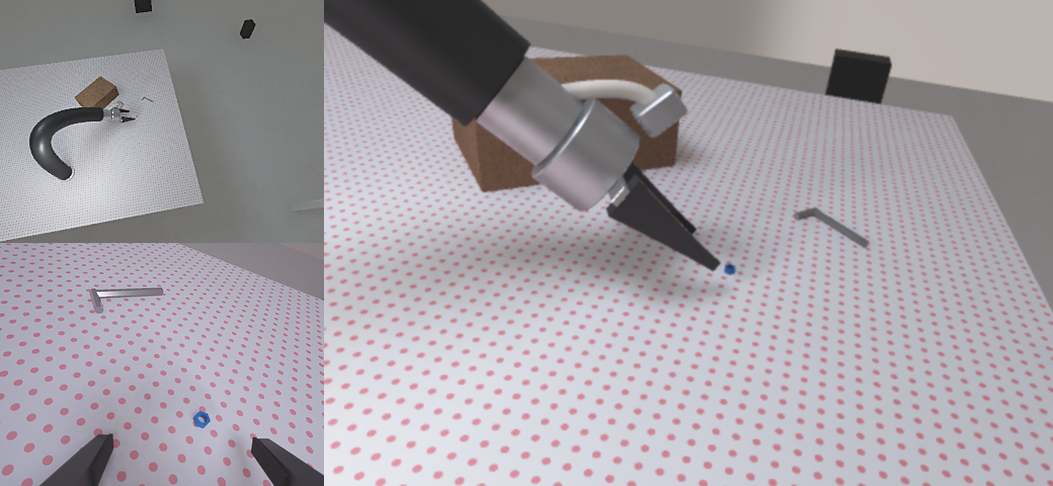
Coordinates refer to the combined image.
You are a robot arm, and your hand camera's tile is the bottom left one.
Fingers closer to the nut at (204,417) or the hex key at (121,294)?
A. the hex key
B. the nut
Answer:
B.
